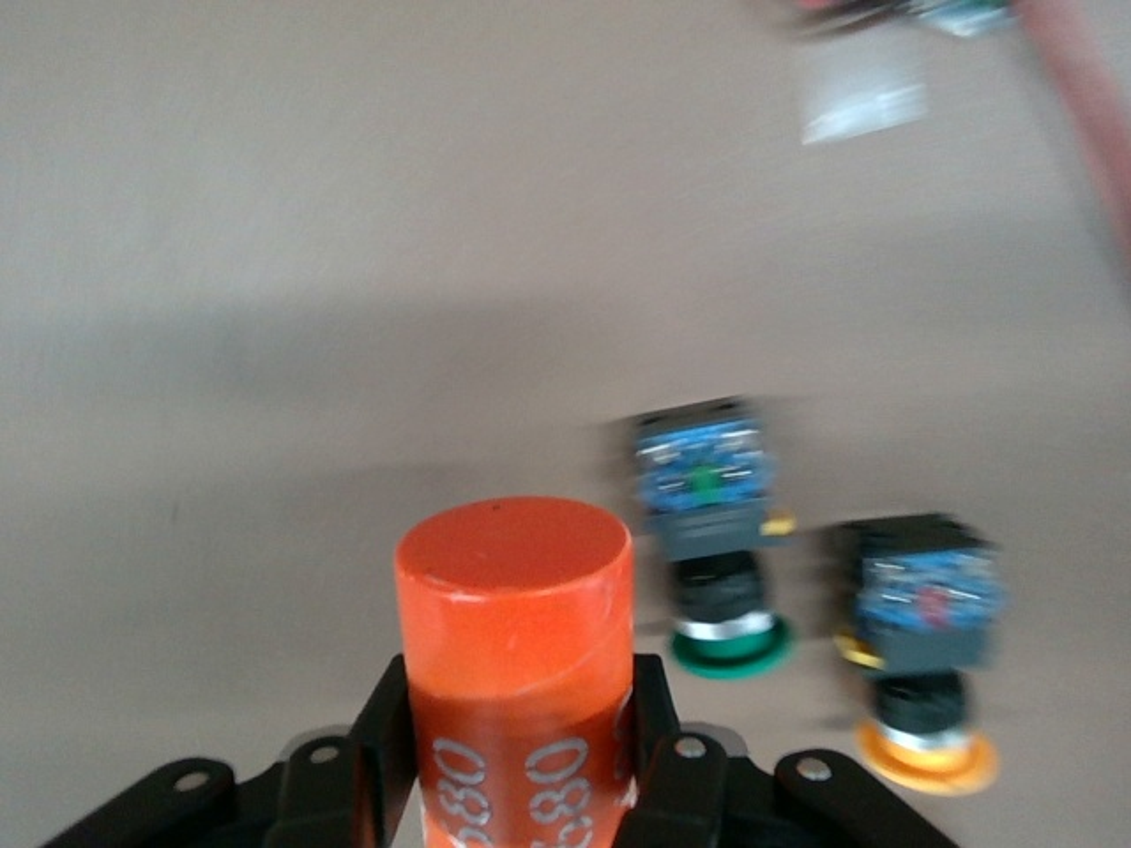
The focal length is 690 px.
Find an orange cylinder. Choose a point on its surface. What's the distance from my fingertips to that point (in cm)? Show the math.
Where the fingertips would meet: pixel (528, 690), depth: about 16.4 cm
Orange cylinder: pixel (513, 583), depth: about 11.5 cm
Forward = object depth - fingertip depth = 11.5 - 16.4 = -4.9 cm
Right of the fingertips: about 0.1 cm
Down from the fingertips: about -3.7 cm
Total distance = sqrt(forward^2 + right^2 + down^2) = sqrt((-4.9)^2 + 0.1^2 + (-3.7)^2) = 6.1 cm
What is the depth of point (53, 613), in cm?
24.4
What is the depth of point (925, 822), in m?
0.10
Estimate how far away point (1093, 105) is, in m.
0.18
